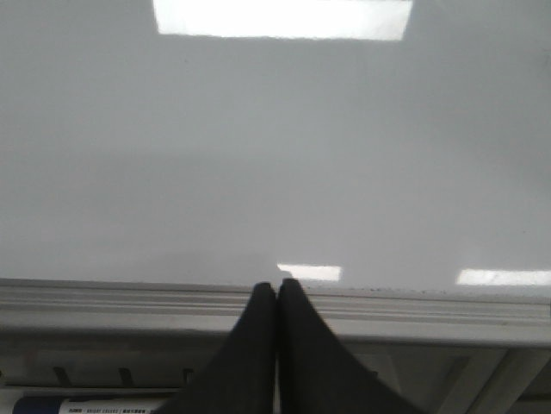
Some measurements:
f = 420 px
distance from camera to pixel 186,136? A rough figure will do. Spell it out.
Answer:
Seven inches.
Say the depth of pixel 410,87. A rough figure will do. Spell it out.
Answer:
Eight inches.
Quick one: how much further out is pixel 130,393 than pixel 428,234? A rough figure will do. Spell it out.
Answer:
Three inches.
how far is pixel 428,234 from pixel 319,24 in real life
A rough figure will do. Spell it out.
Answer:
Four inches.
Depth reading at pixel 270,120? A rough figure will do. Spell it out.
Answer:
Seven inches.
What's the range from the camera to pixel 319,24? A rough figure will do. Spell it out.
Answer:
Seven inches.
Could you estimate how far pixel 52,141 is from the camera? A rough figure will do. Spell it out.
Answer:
Seven inches.
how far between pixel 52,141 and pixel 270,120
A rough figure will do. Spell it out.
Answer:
Four inches.
